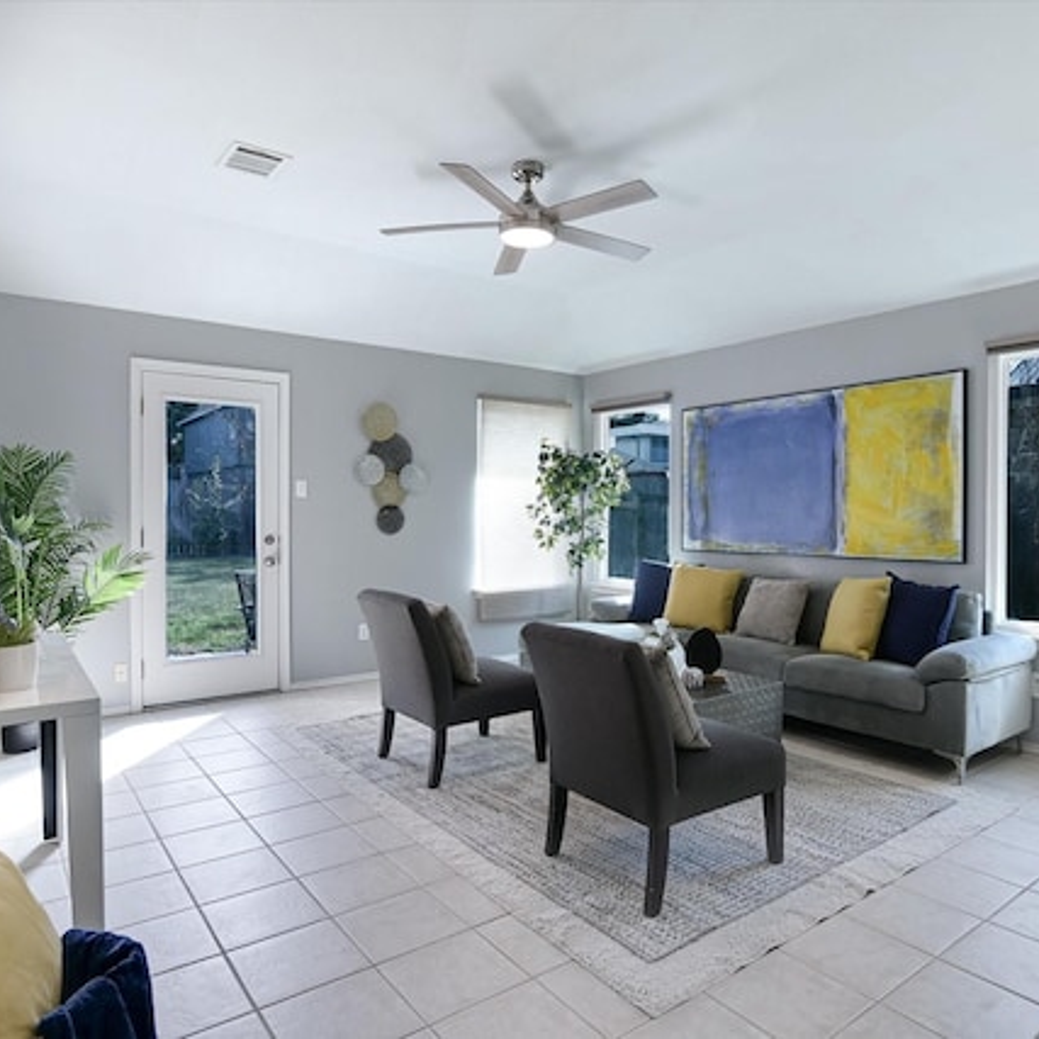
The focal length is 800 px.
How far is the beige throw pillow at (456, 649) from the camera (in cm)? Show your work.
Edges: (440, 604), (473, 685)
True size ≈ 39.5 cm
Apparent size = √((473 - 440)² + (685 - 604)²) = 87 px
Depth = focal length · true size / apparent size = 800 · 39.5 / 87 = 363.2 cm
